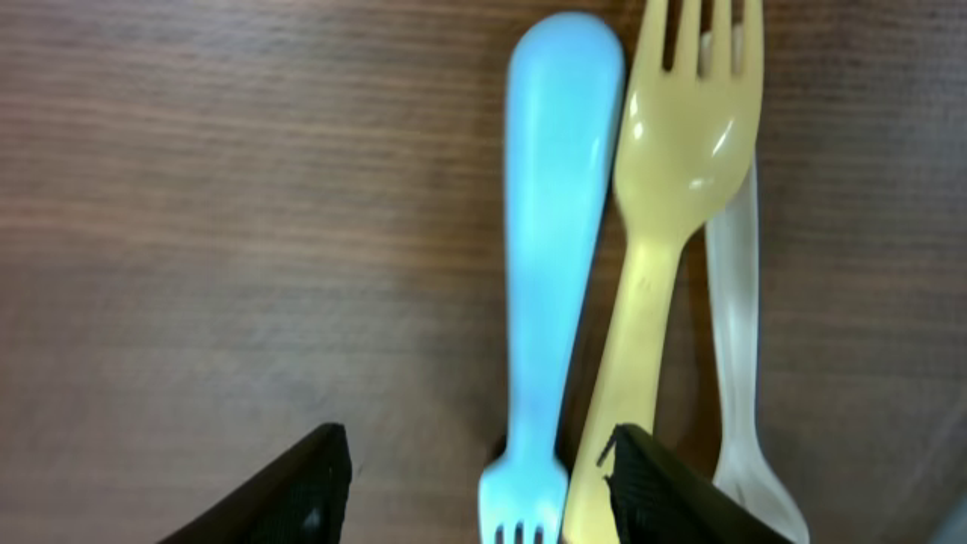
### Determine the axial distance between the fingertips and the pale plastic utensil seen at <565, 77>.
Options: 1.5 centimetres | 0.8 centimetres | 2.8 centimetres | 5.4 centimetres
2.8 centimetres

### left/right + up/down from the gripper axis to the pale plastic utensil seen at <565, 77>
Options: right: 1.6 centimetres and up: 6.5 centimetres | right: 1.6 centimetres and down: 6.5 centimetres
right: 1.6 centimetres and up: 6.5 centimetres

